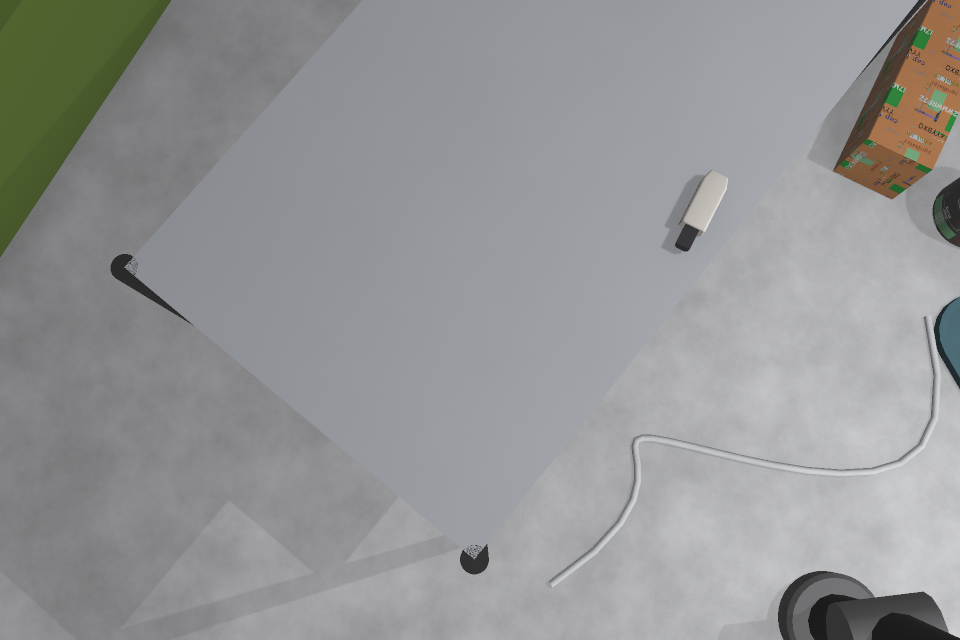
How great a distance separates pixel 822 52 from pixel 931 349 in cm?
48.6

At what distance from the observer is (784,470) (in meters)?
0.949

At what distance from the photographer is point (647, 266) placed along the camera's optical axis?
1.823ft

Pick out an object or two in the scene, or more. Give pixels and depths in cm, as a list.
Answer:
- box (908,105): 91.5 cm

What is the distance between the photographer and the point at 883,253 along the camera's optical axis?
98.8 cm

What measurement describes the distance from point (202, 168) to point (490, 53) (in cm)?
50.9

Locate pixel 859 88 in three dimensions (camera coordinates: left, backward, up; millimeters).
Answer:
(-374, -1017, 228)

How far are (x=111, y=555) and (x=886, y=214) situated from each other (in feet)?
2.609

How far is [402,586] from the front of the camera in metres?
0.936

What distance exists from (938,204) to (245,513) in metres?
0.710

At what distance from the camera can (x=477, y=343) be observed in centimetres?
54.9

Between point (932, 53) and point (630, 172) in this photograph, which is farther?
point (932, 53)

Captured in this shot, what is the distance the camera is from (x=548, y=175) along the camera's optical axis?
564 mm

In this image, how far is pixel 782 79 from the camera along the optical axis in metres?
0.574

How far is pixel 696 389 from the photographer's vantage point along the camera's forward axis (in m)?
0.966

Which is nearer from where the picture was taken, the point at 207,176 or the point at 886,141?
the point at 207,176

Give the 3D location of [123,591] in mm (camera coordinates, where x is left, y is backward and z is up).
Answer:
(323, -936, -246)

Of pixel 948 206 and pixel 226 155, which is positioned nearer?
pixel 226 155
